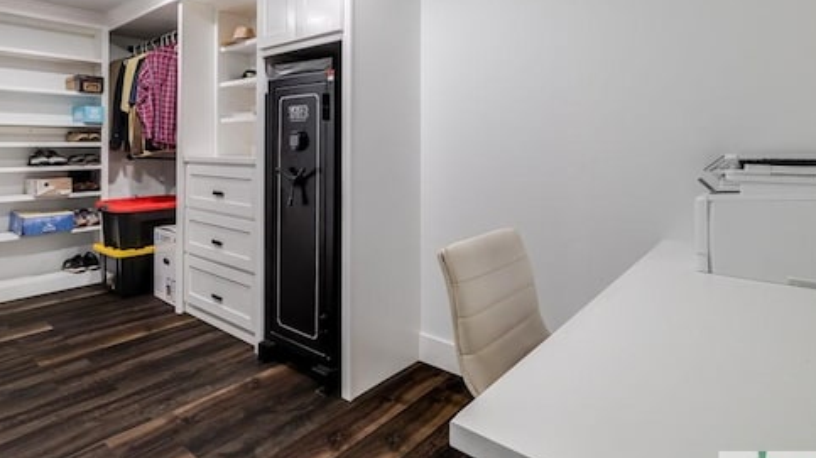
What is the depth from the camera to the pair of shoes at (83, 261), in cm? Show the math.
Edges: (62, 266), (99, 259)
Actual size across the view ~ 34.1 cm
Size in the image = sqrt((99 - 62)**2 + (266 - 259)**2) = 38 px
Focal length ~ 440 px
Depth = focal length * actual size / size in the image = 440 * 34.1 / 38 = 394.8 cm
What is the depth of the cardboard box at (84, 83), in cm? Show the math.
Edges: (65, 81), (103, 86)
Actual size across the view ~ 35.1 cm
Size in the image = sqrt((103 - 65)**2 + (86 - 81)**2) = 38 px
Depth = focal length * actual size / size in the image = 440 * 35.1 / 38 = 406.4 cm
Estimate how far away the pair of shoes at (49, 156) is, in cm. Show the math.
Edges: (27, 158), (67, 158)
Actual size across the view ~ 35.0 cm
Size in the image = 67 - 27 = 40 px
Depth = focal length * actual size / size in the image = 440 * 35.0 / 40 = 385.0 cm
